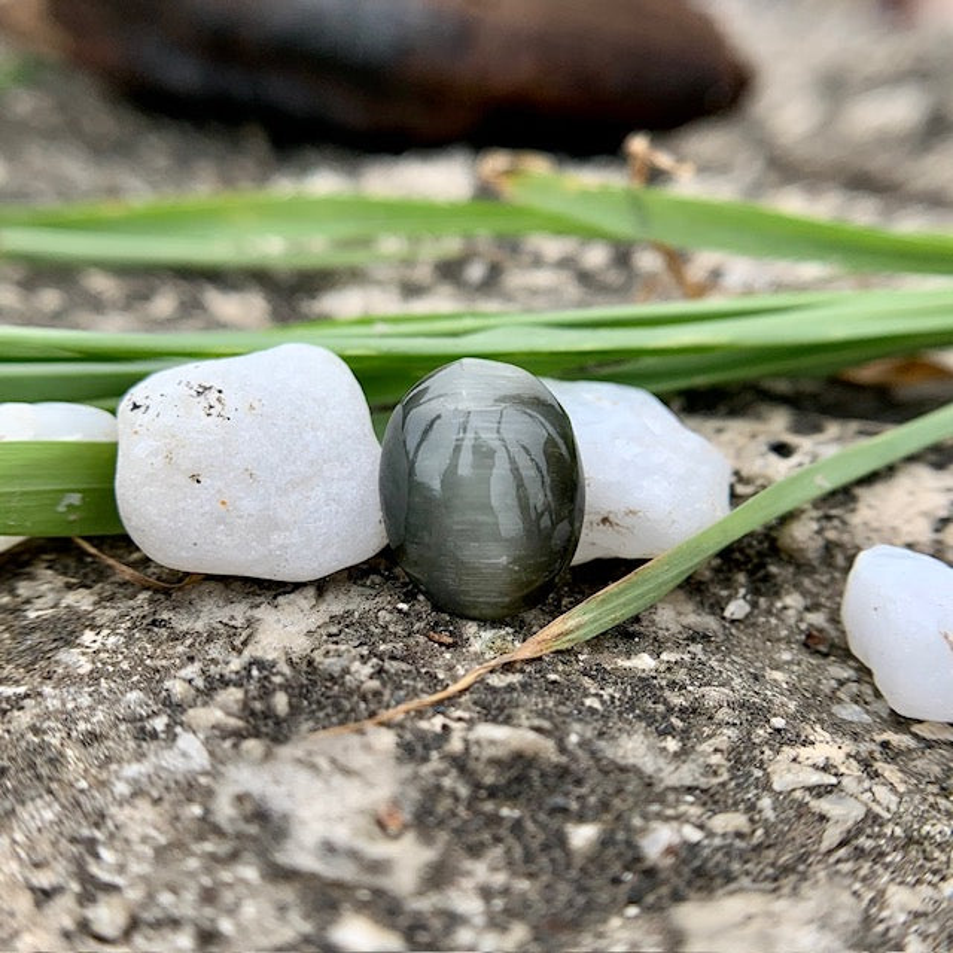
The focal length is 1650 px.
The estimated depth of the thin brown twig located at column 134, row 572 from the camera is 9.8 cm.
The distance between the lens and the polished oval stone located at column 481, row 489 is 8.9 cm.
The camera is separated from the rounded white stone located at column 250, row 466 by 9.3 cm.
